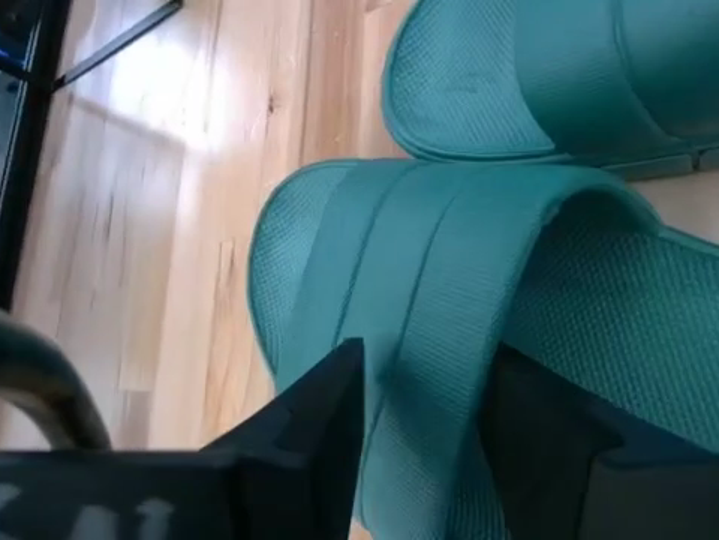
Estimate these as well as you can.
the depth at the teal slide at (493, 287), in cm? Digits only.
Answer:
8.9
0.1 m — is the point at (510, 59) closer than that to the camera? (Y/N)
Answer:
N
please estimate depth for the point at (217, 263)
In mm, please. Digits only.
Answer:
255
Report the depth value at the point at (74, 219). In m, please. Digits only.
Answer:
0.372
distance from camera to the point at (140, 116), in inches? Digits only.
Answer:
13.5
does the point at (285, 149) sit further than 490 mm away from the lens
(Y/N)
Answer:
N
